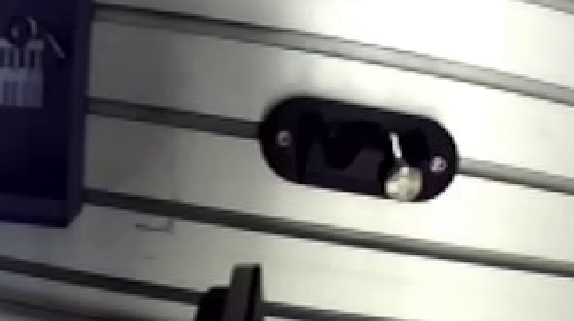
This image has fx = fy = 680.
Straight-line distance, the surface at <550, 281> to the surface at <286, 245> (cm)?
15.8cm
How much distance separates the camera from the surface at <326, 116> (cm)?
34.6cm
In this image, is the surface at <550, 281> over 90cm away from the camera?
Nope
